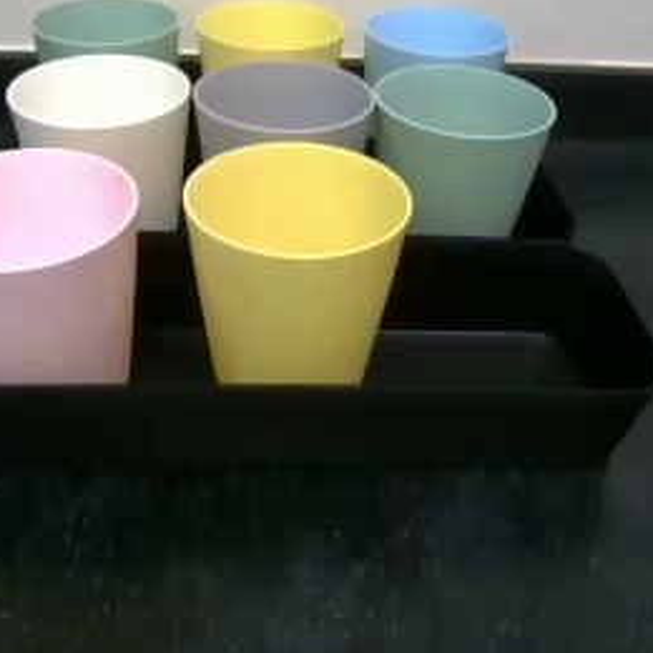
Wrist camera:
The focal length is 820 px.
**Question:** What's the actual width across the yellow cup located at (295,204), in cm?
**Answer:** It measures about 6.6 centimeters.

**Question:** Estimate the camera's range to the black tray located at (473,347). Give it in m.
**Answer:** It's about 0.348 meters away.

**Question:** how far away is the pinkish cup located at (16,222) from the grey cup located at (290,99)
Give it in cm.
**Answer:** Estimated: 14.4 centimeters.

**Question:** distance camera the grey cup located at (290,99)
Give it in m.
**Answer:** Around 0.381 meters.

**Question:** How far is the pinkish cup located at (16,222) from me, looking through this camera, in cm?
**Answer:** Roughly 29.8 centimeters.

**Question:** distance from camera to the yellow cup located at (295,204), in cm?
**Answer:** Its depth is about 30.4 centimeters.

